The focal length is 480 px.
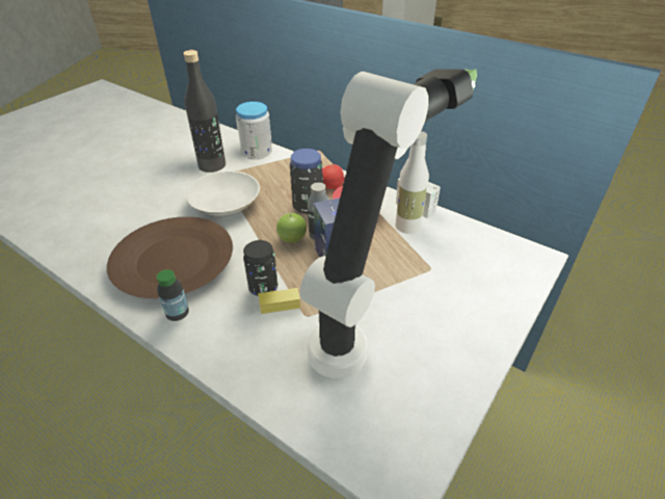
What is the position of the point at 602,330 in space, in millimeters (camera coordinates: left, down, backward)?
(-1035, 309, -1826)

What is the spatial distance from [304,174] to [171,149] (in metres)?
0.526

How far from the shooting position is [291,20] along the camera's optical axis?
1.460 metres

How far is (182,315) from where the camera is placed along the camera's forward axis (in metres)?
0.886

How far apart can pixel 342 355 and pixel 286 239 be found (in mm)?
334

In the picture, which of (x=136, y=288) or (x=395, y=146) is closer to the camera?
(x=395, y=146)

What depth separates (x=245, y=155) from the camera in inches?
51.93

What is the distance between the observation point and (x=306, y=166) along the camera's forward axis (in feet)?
3.433

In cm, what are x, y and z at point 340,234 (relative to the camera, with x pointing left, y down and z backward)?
(-1.1, -2.1, -66.4)

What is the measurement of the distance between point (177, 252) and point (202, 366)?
0.312m

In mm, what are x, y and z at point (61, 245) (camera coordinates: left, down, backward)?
(598, -8, -1051)

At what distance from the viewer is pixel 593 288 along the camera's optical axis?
6.538ft

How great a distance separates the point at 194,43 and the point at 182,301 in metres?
1.274

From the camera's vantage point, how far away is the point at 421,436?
0.717 metres

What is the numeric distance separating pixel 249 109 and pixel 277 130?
1.677 feet

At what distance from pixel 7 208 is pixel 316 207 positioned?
30.98 inches

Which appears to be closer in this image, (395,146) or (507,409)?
(395,146)

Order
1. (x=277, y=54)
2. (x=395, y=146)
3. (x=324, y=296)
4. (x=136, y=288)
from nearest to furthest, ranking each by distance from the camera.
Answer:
(x=395, y=146), (x=324, y=296), (x=136, y=288), (x=277, y=54)

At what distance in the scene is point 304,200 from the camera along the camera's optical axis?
3.614 ft

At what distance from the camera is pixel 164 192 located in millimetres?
1205

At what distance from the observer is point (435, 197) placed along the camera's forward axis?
1100mm

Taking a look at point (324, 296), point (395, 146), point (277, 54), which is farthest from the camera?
point (277, 54)

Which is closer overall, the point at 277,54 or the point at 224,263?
the point at 224,263
